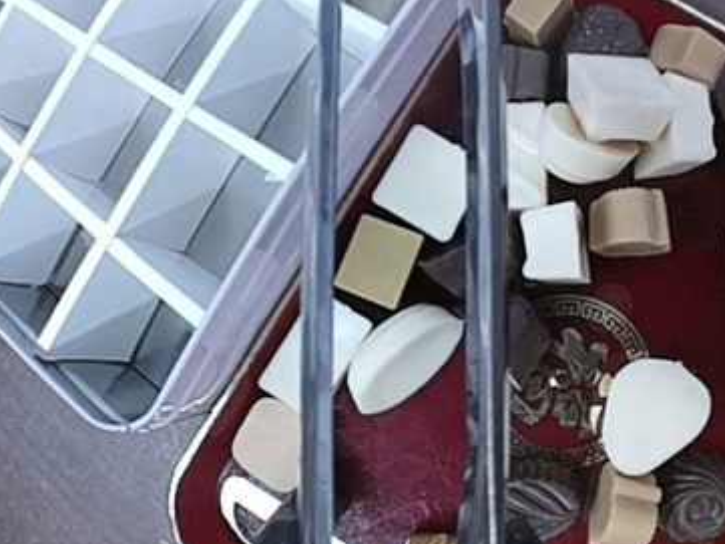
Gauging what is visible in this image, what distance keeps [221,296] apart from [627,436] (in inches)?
4.65

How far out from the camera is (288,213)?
17.9cm

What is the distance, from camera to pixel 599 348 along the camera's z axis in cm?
20.1

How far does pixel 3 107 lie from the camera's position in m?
0.224

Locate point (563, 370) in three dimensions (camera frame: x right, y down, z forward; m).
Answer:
(0.061, 0.031, 0.204)

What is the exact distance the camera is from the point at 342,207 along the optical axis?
0.205 m

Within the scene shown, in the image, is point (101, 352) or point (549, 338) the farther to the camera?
point (101, 352)

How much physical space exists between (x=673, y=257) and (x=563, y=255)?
0.050 metres

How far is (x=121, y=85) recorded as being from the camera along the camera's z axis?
0.216m

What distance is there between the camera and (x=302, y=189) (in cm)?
17.8

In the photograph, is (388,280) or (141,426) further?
(388,280)

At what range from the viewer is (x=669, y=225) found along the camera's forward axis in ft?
0.652

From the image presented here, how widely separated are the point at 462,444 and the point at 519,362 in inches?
1.45

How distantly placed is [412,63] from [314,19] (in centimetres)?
3.4

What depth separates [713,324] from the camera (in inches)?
7.63

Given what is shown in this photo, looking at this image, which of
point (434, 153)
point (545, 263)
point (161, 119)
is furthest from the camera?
point (161, 119)

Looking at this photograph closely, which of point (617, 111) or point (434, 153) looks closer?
point (617, 111)

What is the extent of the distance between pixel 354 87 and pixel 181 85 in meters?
0.090

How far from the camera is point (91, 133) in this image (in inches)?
8.58

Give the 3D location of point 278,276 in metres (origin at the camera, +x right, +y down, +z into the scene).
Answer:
(-0.024, 0.001, 0.196)

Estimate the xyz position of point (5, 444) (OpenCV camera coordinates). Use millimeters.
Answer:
(-149, 76, 255)

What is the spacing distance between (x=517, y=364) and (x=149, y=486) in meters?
0.142

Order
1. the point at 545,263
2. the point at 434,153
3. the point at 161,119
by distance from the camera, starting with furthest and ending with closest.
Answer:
1. the point at 161,119
2. the point at 434,153
3. the point at 545,263
